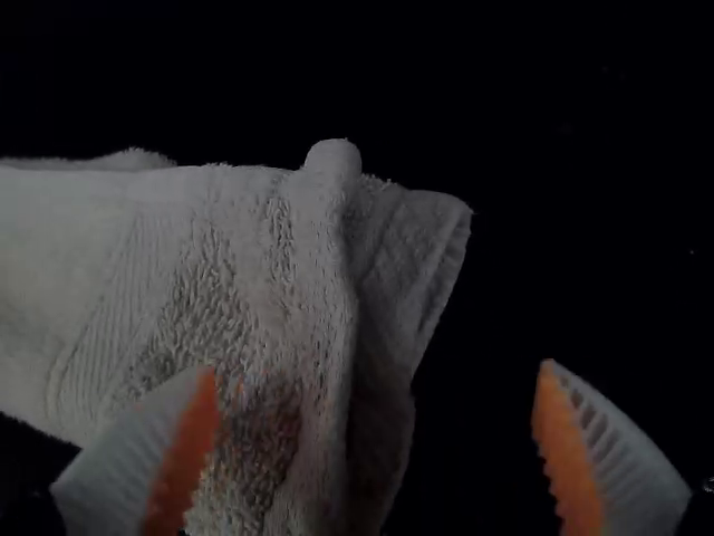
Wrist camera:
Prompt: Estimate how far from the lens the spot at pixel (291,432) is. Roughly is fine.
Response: 126 millimeters

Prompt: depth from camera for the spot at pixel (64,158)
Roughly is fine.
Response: 225 millimeters

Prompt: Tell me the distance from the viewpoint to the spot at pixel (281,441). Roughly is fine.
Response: 126 millimeters

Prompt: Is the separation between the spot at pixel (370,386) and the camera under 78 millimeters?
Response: No

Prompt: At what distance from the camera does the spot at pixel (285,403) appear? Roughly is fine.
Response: 126 millimeters

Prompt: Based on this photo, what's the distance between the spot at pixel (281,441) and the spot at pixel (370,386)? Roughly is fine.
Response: 22 millimeters

